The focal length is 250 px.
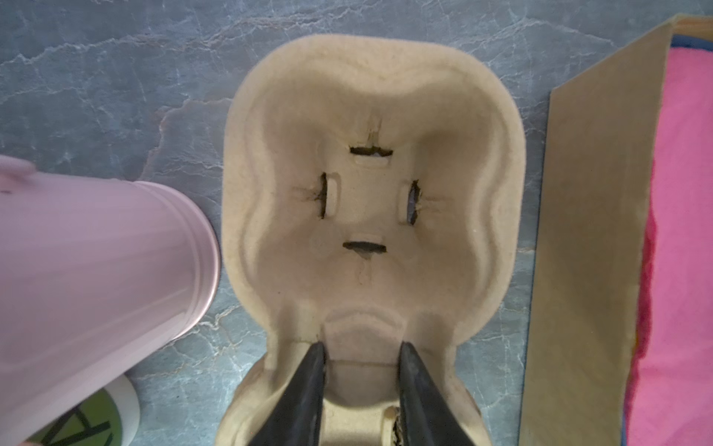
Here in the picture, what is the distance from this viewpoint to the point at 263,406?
9.1 centimetres

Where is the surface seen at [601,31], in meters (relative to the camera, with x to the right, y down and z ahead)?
(0.136, -0.097, 0.141)

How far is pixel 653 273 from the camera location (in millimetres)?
91

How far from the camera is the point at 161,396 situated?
0.511ft

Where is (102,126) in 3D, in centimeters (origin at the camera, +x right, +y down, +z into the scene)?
(-15.6, -5.0, 15.1)

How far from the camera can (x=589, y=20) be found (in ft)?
0.47

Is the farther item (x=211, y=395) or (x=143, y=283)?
(x=211, y=395)

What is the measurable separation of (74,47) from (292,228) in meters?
0.18

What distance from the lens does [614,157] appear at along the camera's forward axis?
0.342 feet

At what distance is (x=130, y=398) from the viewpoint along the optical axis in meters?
0.15

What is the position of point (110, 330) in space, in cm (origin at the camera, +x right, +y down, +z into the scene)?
(-9.0, 3.9, 8.9)

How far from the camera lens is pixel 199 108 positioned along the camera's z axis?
0.15m

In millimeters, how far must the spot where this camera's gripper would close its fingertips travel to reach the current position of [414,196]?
77

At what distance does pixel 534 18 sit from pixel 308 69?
0.14 m

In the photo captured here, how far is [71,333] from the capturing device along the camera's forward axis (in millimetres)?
77

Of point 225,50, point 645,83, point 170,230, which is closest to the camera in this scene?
point 645,83

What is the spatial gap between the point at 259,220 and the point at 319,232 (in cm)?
3.8

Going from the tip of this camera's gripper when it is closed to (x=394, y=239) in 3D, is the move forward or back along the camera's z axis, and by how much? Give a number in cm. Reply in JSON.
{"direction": "forward", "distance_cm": 3.4}

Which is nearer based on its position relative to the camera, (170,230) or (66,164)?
(170,230)

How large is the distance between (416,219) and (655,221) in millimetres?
87

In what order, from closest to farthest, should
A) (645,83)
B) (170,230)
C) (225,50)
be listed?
(645,83) → (170,230) → (225,50)

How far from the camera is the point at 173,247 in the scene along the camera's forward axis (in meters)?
0.12

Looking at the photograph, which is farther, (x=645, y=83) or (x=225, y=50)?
(x=225, y=50)

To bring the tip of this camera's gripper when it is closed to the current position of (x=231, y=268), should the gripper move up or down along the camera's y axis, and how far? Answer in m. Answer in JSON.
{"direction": "up", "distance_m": 0.033}

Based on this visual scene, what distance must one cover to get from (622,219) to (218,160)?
198 mm

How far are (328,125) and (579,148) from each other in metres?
0.12

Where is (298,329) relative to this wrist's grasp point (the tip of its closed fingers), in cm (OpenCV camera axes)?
(-2.3, -1.0, 0.1)
